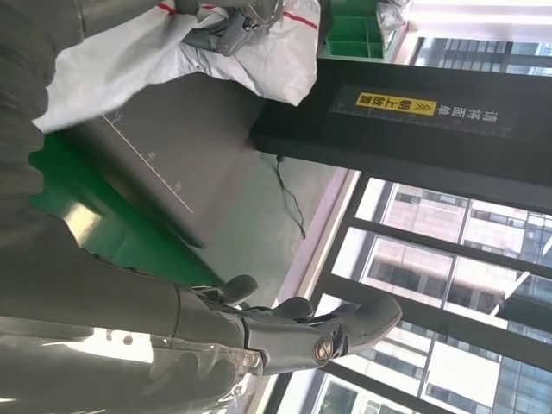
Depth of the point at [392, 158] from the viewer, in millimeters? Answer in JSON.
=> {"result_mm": 394}
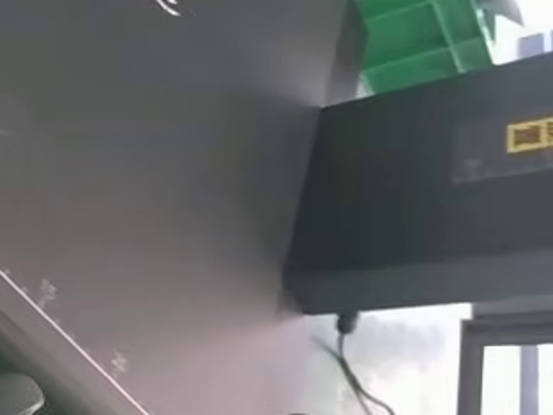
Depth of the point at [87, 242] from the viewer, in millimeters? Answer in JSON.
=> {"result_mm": 296}
